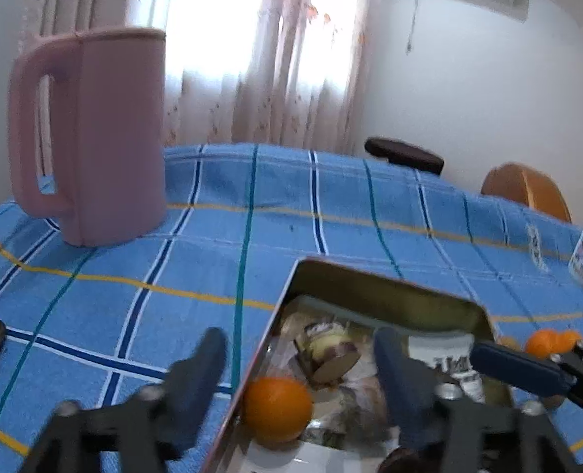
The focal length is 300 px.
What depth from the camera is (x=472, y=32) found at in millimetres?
1694

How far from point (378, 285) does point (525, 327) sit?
19.4cm

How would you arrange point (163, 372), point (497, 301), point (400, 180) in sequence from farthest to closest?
1. point (400, 180)
2. point (497, 301)
3. point (163, 372)

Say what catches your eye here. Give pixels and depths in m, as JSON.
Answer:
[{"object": "tall pink jug", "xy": [95, 131], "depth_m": 0.217}, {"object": "metal tin", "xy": [386, 289], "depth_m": 0.208}, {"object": "orange", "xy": [277, 407], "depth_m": 0.114}, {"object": "cut pale fruit", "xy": [327, 353], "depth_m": 0.159}]

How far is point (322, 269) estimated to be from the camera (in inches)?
8.39

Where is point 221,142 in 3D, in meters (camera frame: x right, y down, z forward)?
(-0.299, -0.405, 1.229)

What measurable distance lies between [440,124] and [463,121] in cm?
20.5

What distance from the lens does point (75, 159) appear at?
0.218m

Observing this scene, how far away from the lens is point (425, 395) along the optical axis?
7.1 centimetres

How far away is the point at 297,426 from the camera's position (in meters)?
0.116

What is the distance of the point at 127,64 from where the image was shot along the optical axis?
209mm

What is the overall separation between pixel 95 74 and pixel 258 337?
25.8 centimetres

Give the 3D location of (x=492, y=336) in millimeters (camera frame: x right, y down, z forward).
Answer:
(137, 66, 164)

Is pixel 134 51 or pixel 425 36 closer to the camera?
pixel 134 51

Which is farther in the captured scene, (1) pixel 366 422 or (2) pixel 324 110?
(2) pixel 324 110

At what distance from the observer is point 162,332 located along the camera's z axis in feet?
0.602

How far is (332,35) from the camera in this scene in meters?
1.642

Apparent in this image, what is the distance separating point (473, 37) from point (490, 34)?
6.04 inches
